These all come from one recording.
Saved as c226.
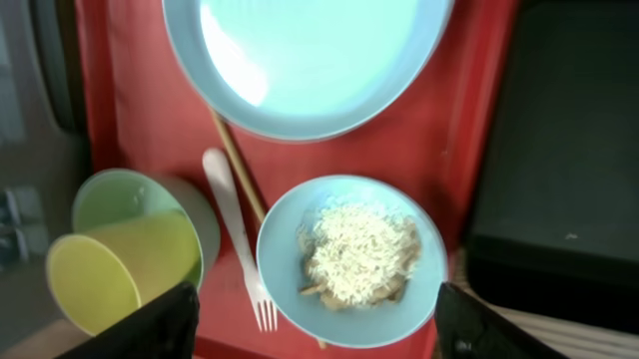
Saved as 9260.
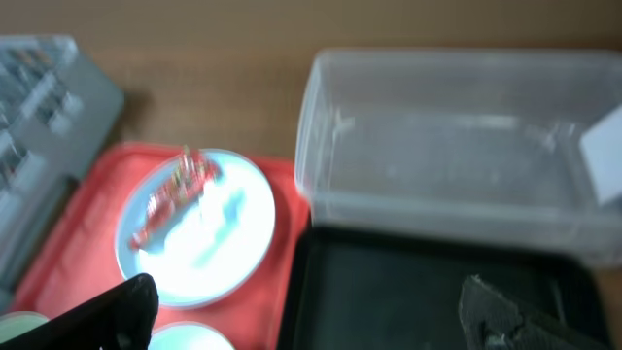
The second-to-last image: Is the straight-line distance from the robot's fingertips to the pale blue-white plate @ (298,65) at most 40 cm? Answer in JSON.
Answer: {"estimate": true}
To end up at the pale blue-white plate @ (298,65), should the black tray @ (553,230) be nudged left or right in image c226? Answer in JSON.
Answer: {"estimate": "left"}
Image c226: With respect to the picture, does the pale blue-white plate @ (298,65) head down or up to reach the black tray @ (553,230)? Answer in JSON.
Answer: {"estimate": "down"}
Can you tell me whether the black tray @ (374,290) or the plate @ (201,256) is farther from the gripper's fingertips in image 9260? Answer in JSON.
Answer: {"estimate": "plate"}
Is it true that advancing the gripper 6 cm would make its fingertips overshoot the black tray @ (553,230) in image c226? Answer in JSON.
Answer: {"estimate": false}
